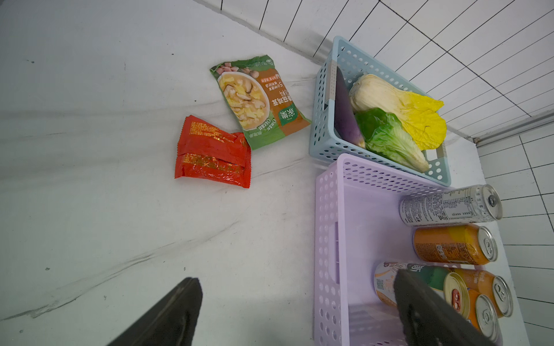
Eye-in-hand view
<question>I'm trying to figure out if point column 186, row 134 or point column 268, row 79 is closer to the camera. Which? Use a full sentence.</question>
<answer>Between point column 268, row 79 and point column 186, row 134, the nearer to the camera turns out to be point column 186, row 134.</answer>
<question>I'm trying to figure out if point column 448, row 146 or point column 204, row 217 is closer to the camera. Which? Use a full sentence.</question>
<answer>Between point column 204, row 217 and point column 448, row 146, the nearer to the camera turns out to be point column 204, row 217.</answer>
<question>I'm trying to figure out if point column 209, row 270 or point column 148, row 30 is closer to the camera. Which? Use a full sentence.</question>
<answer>Between point column 148, row 30 and point column 209, row 270, the nearer to the camera turns out to be point column 209, row 270.</answer>
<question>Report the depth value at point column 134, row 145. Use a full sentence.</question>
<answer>Point column 134, row 145 appears at a camera distance of 24.2 centimetres.</answer>
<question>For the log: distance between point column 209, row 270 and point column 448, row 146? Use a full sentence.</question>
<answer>Measured in 3D, the distance from point column 209, row 270 to point column 448, row 146 is 71.8 centimetres.</answer>
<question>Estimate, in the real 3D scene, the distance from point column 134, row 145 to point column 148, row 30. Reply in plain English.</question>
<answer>Straight-line distance, point column 134, row 145 to point column 148, row 30: 17.5 centimetres.</answer>
